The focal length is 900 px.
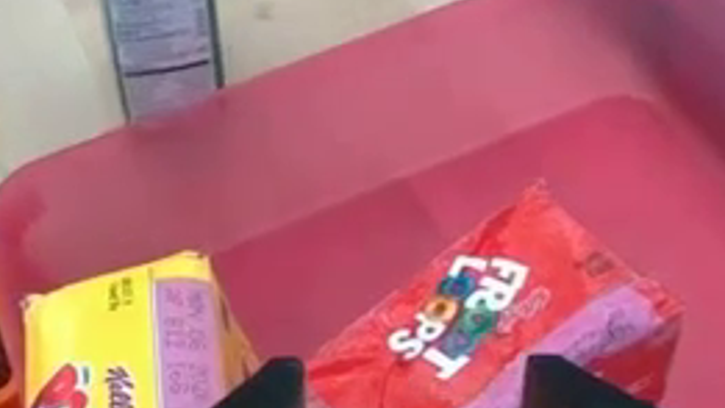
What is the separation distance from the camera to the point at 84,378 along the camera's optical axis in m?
0.163

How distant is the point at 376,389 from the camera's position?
16.1 cm

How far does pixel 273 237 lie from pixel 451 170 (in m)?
0.072

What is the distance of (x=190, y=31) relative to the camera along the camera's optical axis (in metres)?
0.332

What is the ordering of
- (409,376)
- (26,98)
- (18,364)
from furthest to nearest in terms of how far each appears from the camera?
(26,98) > (18,364) > (409,376)

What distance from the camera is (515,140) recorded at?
352 millimetres

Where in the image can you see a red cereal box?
[501,359]

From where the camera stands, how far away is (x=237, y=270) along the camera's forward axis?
33.0 cm

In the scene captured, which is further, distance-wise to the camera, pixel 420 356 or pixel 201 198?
pixel 201 198

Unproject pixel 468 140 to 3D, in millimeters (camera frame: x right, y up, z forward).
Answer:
(40, 24, 350)

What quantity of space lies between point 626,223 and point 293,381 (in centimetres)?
25.0

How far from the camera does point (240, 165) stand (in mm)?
316

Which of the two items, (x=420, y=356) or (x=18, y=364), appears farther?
(x=18, y=364)

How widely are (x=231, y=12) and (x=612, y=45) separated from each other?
0.176 m

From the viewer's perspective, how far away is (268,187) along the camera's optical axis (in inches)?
12.89

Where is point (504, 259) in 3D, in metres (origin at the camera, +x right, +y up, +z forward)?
(0.027, -0.011, 0.175)

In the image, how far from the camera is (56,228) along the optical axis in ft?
0.967

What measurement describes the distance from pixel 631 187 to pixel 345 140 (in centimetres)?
10.6
